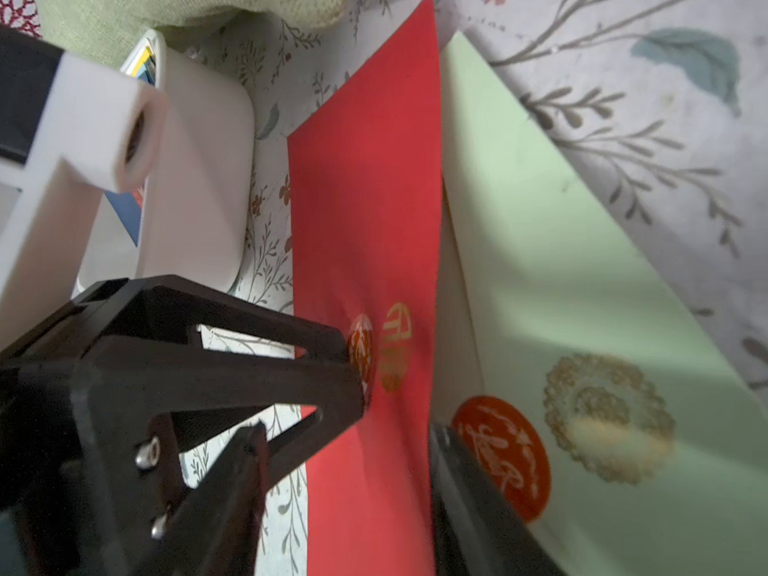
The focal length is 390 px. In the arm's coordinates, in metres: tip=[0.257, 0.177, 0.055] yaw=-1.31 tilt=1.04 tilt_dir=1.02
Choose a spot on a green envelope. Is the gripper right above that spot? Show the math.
Green envelope: pixel (686, 493)
Going straight down, the gripper lands at: (420, 430)
Error right in the image ≈ 0.057 m
Error up in the image ≈ -0.004 m
Image right, in the arm's axes = (cos(yaw), sin(yaw)) = (cos(-1.31), sin(-1.31)) = (0.258, -0.966)
Image up, in the arm's axes = (-sin(yaw), cos(yaw)) = (0.966, 0.258)
Move = error right * image right + error up * image up = 0.057 * (0.258, -0.966) + (-0.004) * (0.966, 0.258) = (0.011, -0.056) m
New position = tip + move = (0.257, 0.177) + (0.011, -0.056) = (0.268, 0.121) m
Length of the move = sqrt(0.011^2 + (-0.056)^2) = 0.057 m
Lined up (within 0.02 m)? 0.057 >= 0.02, so no
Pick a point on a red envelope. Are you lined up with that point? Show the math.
Red envelope: pixel (365, 148)
Going straight down, the gripper lands at: (420, 430)
Error right in the image ≈ -0.031 m
Error up in the image ≈ 0.095 m
Image right, in the arm's axes = (cos(yaw), sin(yaw)) = (cos(-1.31), sin(-1.31)) = (0.258, -0.966)
Image up, in the arm's axes = (-sin(yaw), cos(yaw)) = (0.966, 0.258)
Move = error right * image right + error up * image up = -0.031 * (0.258, -0.966) + 0.095 * (0.966, 0.258) = (0.084, 0.054) m
New position = tip + move = (0.257, 0.177) + (0.084, 0.054) = (0.341, 0.231) m
Length of the move = sqrt(0.084^2 + 0.054^2) = 0.100 m
Lined up (within 0.02 m)? 0.100 >= 0.02, so no
